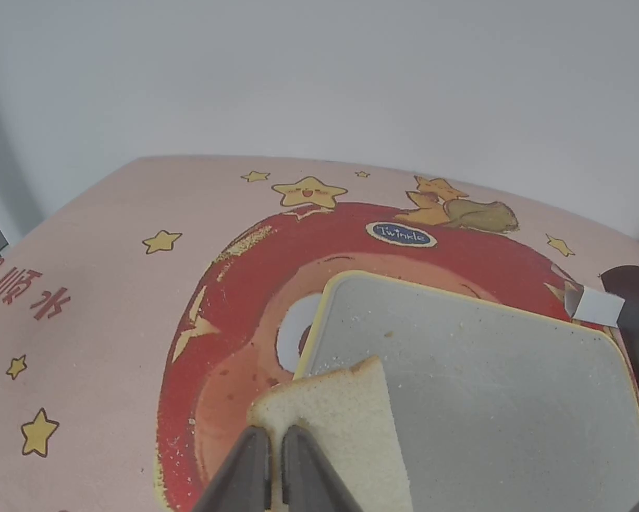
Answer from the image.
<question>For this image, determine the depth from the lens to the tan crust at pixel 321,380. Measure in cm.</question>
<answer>Its depth is about 9.4 cm.</answer>
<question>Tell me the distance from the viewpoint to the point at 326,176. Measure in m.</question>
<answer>I'd say 0.348 m.</answer>
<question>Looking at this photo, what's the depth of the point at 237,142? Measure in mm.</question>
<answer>396 mm or so.</answer>
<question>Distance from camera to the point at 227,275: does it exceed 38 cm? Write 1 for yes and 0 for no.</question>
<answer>0</answer>
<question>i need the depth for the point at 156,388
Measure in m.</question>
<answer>0.120 m or so.</answer>
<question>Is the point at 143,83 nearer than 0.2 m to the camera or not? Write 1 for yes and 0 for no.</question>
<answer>0</answer>
